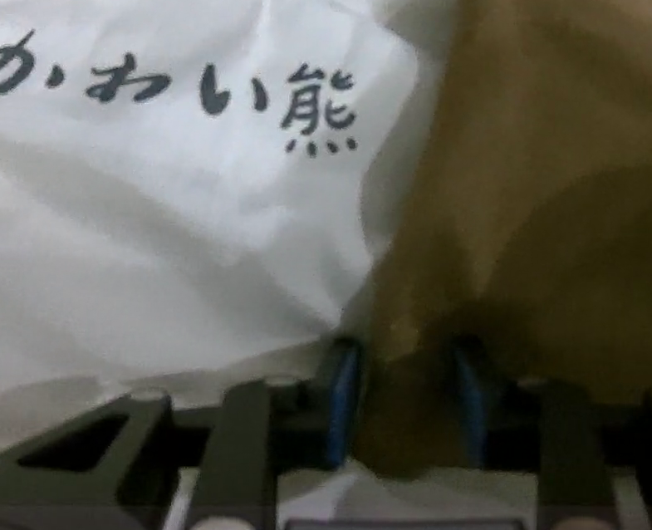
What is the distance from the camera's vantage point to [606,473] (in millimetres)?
69

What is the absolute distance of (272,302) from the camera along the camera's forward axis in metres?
0.156

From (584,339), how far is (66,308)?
0.139m

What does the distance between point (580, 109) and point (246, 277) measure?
114mm

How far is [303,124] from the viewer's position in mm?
162

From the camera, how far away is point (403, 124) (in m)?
0.167

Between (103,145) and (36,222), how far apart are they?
0.026 m

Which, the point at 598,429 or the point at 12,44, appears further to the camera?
the point at 12,44

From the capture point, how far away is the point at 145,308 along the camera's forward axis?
0.489 ft

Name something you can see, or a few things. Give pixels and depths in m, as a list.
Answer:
- bear-print bedsheet [75,163]: 0.148 m
- brown T-shirt [642,86]: 0.182 m

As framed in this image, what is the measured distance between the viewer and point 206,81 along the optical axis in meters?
0.158

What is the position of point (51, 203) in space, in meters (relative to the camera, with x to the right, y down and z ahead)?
(-0.071, -0.014, 0.146)

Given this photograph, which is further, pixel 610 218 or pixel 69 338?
pixel 610 218

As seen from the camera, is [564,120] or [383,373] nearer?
[383,373]

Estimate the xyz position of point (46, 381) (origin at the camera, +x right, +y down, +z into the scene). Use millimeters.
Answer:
(-71, 30, 141)

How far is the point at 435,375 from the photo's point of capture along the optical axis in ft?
0.480

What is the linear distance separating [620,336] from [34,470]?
156mm

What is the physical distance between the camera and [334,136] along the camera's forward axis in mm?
163
